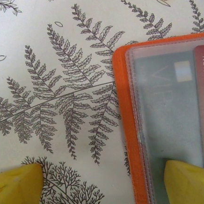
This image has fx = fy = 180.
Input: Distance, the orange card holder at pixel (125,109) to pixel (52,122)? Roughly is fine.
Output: Looks like 4 cm.
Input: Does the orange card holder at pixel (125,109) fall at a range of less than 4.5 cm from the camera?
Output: no
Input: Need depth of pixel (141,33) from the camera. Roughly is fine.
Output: That's 11 cm.
